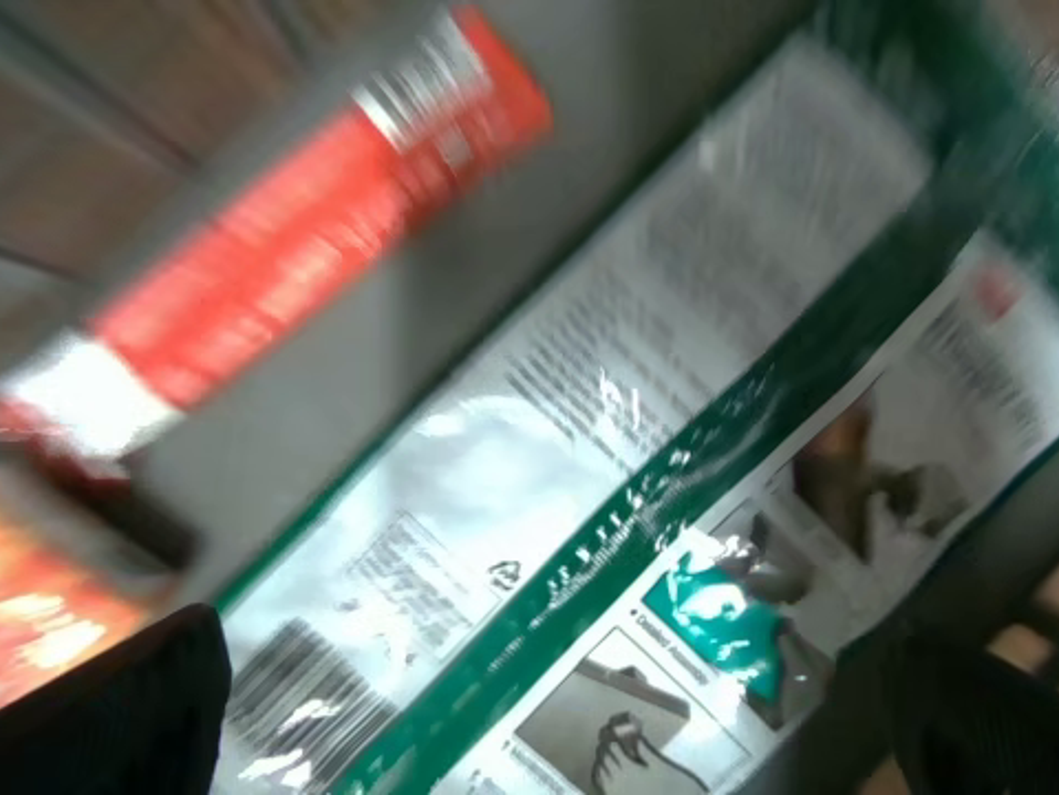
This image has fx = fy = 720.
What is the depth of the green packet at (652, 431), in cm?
18.8
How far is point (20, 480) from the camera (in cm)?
16.3
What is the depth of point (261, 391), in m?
0.18
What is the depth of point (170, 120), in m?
0.14
